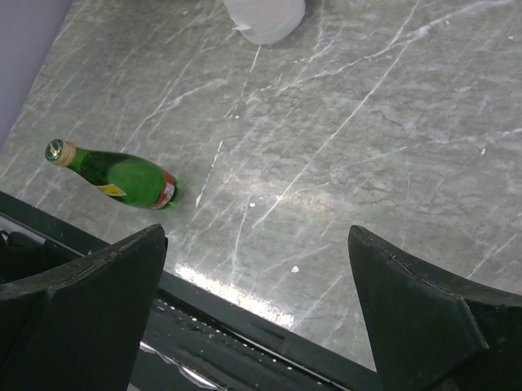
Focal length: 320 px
With x right, y up, z backward as the camera axes, give the position of the plain white roll relative to the gripper's fingertips in metres. -> (0.001, 0.269, -0.311)
From the gripper camera's point of view, where exactly is the bottle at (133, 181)? Please answer with x, y, z in metres using the axes x right, y up, z backward. -> (-0.171, 0.016, -0.410)
